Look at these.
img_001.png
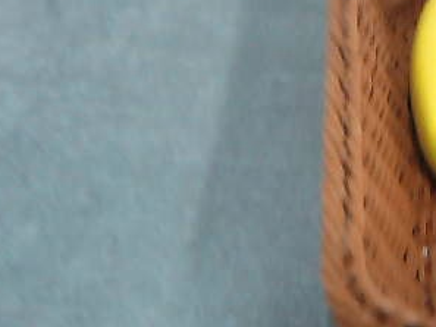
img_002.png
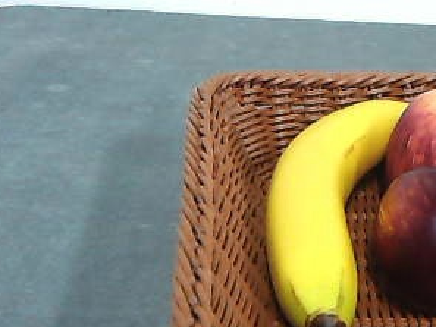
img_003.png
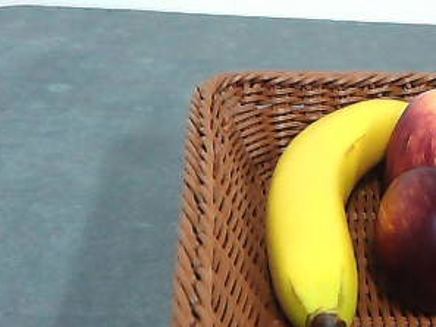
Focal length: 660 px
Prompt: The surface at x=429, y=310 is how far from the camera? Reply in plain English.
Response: From the viewpoint of this photo, the surface at x=429, y=310 is 0.280 meters away.

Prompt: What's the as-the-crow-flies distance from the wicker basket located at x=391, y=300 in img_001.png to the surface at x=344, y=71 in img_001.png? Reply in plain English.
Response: distance from the wicker basket located at x=391, y=300 in img_001.png to the surface at x=344, y=71 in img_001.png is roughly 0.112 meters

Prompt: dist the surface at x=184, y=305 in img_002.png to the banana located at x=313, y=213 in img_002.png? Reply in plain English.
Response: A straight line from the surface at x=184, y=305 in img_002.png to the banana located at x=313, y=213 in img_002.png would be 0.092 meters long.

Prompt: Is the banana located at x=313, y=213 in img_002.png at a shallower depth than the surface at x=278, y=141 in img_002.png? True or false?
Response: true

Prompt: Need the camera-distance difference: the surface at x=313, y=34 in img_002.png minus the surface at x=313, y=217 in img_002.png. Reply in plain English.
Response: Seen from the camera, the surface at x=313, y=34 in img_002.png lies further off than the surface at x=313, y=217 in img_002.png by about 0.385 meters.

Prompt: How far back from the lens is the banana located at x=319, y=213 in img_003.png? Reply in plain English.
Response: In camera coordinates, the banana located at x=319, y=213 in img_003.png has a depth of 0.291 meters.

